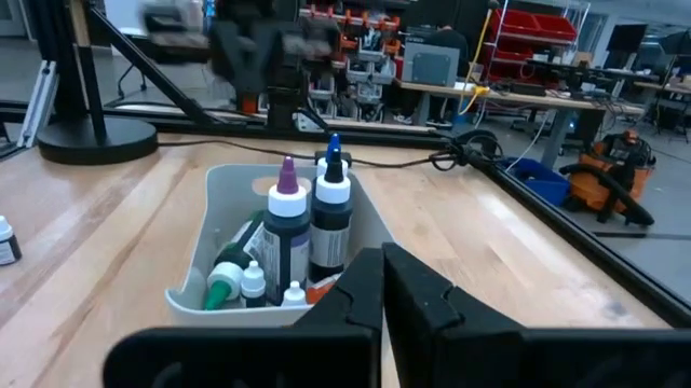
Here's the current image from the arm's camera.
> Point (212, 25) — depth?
31.5 centimeters.
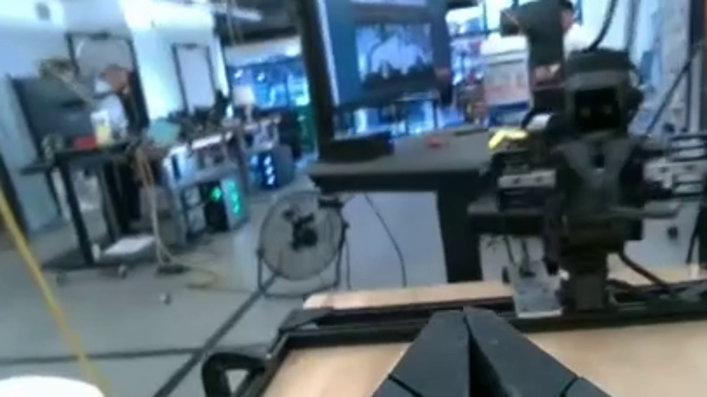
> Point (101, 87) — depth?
436.4 centimeters.
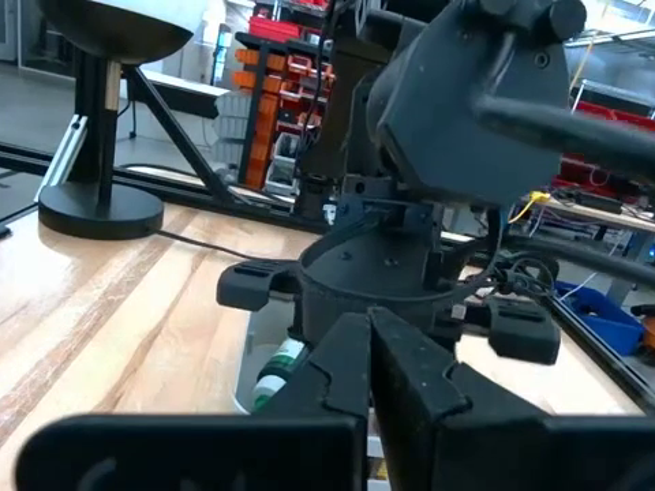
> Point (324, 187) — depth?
72.5 centimeters.
